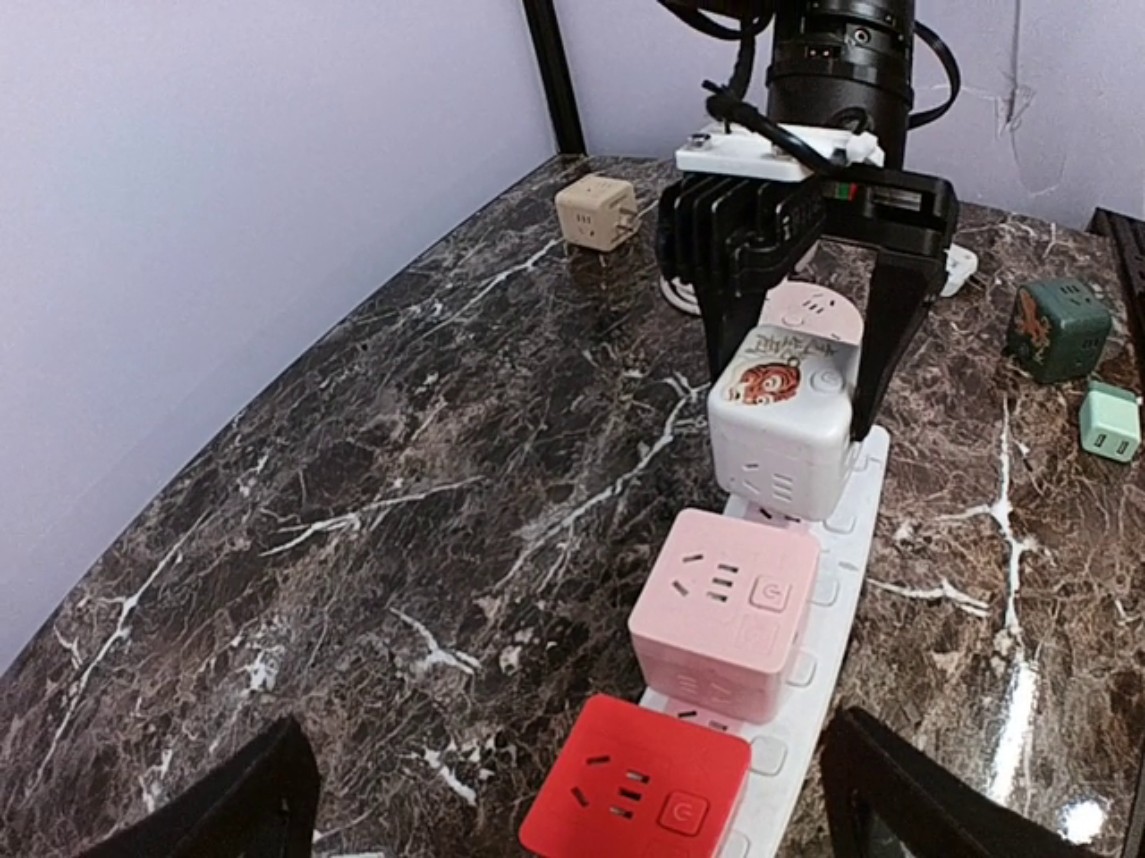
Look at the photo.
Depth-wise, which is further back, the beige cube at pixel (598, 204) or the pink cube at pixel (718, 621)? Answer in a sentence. The beige cube is more distant.
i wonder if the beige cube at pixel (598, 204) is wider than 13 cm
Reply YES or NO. NO.
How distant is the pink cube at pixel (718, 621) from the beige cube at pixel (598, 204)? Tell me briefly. ~43.4 cm
